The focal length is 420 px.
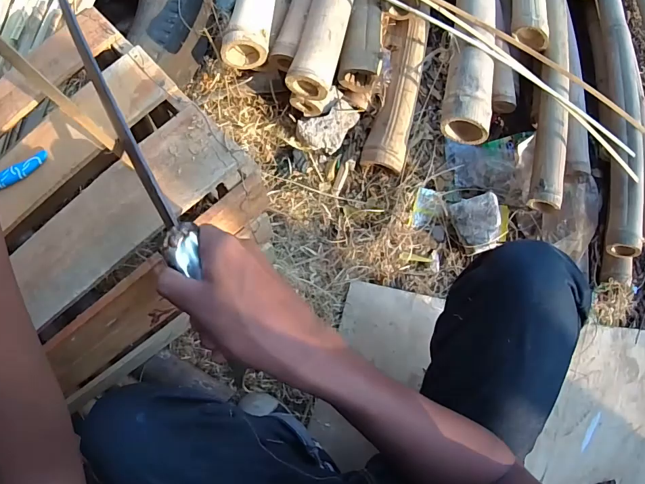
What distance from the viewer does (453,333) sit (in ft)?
1.336

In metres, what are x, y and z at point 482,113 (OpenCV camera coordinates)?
(0.241, -0.176, 0.555)

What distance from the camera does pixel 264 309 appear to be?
0.843ft

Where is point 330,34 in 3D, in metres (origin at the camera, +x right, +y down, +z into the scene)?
(0.025, -0.322, 0.598)

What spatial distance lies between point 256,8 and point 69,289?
46.9cm

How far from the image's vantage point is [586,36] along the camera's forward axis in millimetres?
822

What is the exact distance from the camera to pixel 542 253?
0.365 m

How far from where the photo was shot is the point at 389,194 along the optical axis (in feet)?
2.573

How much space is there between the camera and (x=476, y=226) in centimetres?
73.4

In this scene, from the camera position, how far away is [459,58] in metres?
0.583

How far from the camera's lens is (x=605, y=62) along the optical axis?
2.415ft

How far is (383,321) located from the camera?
73.8 centimetres

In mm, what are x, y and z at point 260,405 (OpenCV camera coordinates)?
(-99, 296, 706)
